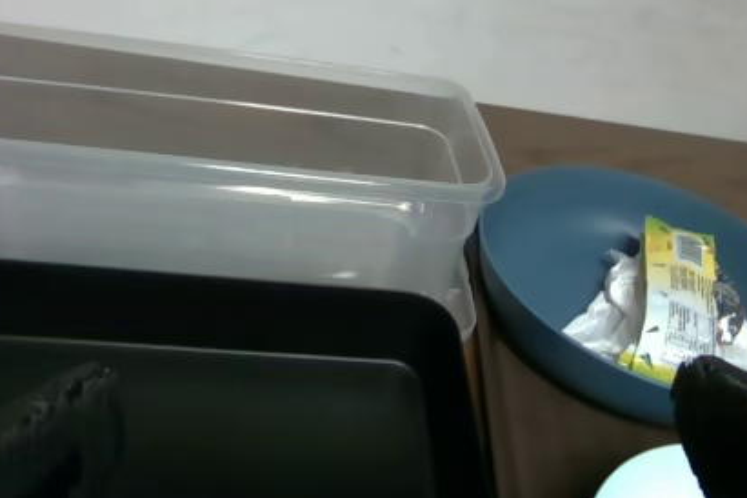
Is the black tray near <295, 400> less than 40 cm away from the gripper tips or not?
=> Yes
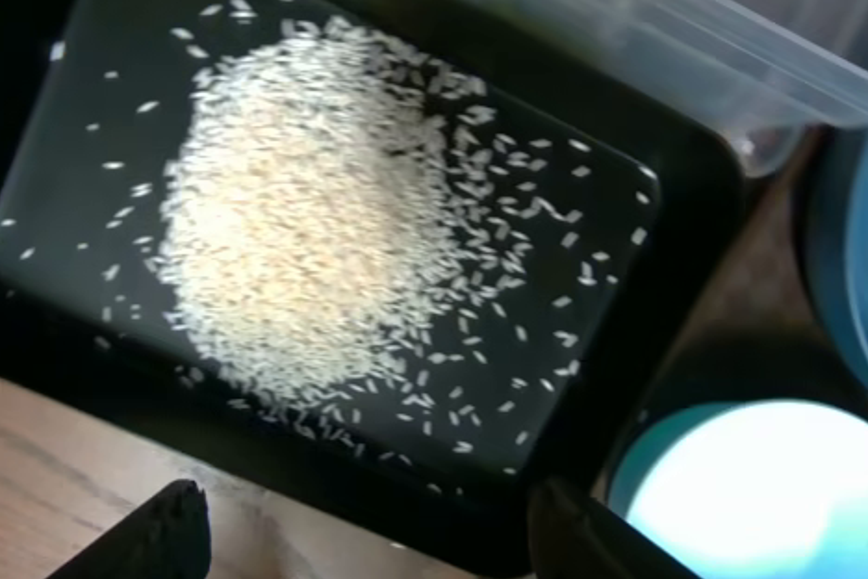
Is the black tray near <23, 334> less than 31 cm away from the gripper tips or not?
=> Yes
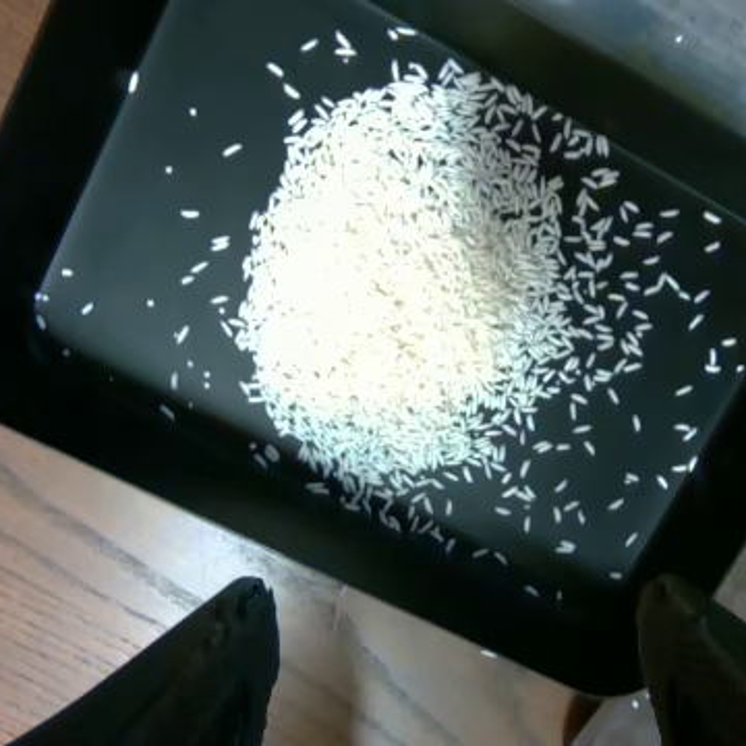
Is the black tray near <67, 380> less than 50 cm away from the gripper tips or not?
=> Yes
